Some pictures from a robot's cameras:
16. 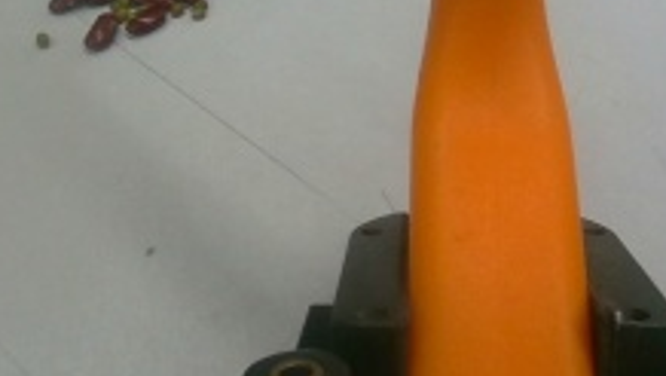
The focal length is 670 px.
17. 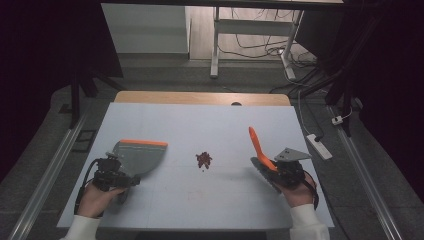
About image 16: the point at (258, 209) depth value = 20.7 cm
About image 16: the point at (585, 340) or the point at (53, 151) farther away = the point at (53, 151)
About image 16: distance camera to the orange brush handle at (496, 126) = 9.6 cm
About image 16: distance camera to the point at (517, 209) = 8.8 cm
